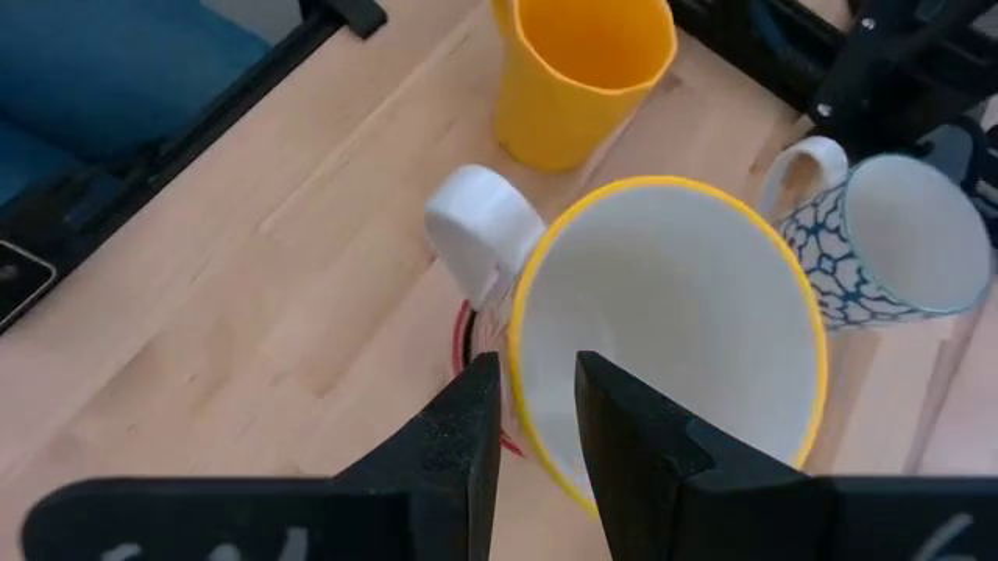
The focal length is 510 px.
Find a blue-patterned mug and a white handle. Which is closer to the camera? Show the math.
Blue-patterned mug: pixel (884, 236), depth ≈ 26.9 cm
White handle: pixel (487, 226), depth ≈ 13.0 cm
Depths: 13.0 < 26.9
Answer: white handle
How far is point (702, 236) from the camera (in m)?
0.147
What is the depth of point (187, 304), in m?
0.274
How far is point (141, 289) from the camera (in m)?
0.271
